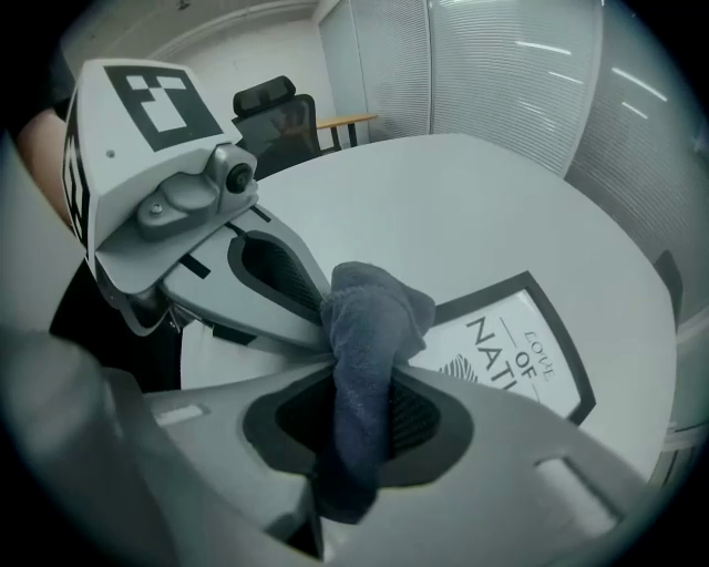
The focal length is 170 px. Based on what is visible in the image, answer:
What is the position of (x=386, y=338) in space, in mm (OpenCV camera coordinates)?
(16, 31, 86)

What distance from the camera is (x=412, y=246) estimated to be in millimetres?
176

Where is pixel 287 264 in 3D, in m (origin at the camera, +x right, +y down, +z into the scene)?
(-0.046, -0.010, 0.109)

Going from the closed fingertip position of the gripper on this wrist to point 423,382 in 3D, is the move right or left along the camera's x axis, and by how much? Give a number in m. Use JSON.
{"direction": "right", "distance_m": 0.038}

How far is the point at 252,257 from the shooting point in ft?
0.345

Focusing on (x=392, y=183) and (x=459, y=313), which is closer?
(x=459, y=313)

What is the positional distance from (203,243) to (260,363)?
11.6 centimetres

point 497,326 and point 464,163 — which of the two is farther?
point 464,163

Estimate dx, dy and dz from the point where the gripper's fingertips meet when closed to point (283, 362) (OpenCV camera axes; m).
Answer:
(-0.056, 0.019, 0.024)

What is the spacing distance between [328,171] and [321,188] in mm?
100

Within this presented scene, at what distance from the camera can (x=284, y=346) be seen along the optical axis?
0.290 ft

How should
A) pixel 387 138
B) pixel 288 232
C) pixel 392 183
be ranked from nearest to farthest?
1. pixel 288 232
2. pixel 392 183
3. pixel 387 138

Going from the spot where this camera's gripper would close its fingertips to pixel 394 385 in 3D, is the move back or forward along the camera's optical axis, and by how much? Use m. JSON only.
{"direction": "back", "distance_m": 0.032}

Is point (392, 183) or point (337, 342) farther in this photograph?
point (392, 183)

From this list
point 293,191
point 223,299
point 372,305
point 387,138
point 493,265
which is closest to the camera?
point 223,299

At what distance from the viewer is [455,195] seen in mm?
225

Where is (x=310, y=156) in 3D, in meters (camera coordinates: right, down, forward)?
(-0.278, -0.757, 0.886)

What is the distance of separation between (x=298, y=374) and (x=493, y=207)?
0.307 m

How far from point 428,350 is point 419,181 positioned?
0.278 m

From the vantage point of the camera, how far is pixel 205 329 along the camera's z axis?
164 millimetres

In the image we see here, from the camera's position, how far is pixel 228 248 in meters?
0.077

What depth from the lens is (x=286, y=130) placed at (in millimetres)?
714

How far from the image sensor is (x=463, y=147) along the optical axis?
0.379 meters

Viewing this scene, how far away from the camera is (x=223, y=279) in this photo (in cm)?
6.8

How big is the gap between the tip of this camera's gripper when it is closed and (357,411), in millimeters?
43

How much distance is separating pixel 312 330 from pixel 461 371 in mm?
108

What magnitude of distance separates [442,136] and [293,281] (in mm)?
738
